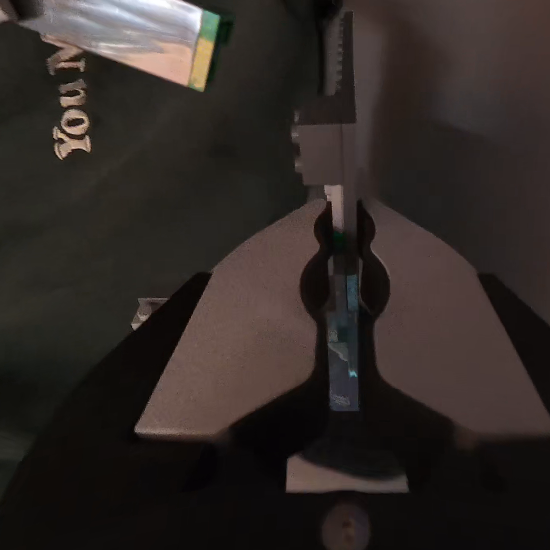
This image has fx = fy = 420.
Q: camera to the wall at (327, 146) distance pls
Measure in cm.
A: About 9.7 centimeters.
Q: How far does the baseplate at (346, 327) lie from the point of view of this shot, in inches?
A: About 5.5 inches.
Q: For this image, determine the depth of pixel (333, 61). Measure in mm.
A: About 238 millimeters.
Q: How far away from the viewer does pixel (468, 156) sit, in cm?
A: About 18.1 centimeters.
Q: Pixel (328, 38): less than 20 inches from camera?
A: Yep.
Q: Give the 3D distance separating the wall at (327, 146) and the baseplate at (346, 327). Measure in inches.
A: About 2.6 inches.
